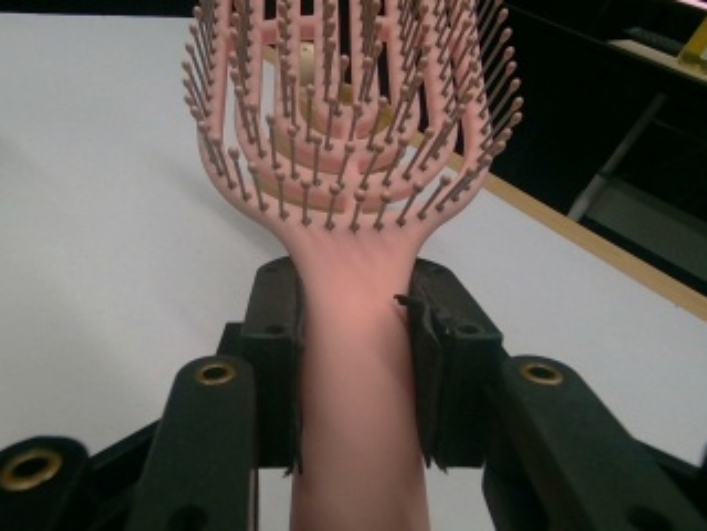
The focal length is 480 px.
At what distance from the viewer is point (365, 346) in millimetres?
87

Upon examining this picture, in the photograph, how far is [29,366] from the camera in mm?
175

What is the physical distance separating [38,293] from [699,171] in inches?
68.70

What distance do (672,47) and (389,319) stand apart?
1.432 metres

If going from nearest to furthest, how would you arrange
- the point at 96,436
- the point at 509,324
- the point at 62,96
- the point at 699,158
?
the point at 96,436
the point at 509,324
the point at 62,96
the point at 699,158

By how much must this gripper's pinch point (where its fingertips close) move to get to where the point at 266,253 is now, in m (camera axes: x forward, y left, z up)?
(0.163, 0.049, 0.014)

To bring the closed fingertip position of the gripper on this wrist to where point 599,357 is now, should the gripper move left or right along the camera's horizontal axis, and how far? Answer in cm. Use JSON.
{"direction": "right", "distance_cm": 14.7}

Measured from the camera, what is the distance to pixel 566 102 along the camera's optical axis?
1558 mm

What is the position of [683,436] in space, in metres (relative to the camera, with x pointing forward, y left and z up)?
(0.267, -0.172, -0.090)

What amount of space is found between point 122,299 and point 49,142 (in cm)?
15.1

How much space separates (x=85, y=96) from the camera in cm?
35.4

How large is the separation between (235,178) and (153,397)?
0.126m

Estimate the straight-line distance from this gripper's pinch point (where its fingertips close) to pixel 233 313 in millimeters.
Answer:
132

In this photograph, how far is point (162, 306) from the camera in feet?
0.720

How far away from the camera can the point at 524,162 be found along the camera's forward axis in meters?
1.686

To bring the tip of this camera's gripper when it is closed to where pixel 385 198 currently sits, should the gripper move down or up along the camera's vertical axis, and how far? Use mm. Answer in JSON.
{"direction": "up", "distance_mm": 19}

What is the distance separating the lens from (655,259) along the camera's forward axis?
1.622 metres

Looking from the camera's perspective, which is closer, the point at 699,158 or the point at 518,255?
the point at 518,255

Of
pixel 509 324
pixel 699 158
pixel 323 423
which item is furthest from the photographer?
pixel 699 158

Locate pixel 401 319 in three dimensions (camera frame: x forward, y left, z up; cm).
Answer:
(9.0, -0.9, -1.0)

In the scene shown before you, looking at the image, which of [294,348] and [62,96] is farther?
[62,96]

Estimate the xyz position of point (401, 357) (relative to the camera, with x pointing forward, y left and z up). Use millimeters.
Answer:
(88, -8, -17)

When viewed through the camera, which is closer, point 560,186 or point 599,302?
point 599,302

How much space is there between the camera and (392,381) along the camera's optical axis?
8.6cm

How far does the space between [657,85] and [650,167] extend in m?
0.644

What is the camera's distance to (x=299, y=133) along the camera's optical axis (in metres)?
0.091

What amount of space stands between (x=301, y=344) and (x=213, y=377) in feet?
0.060
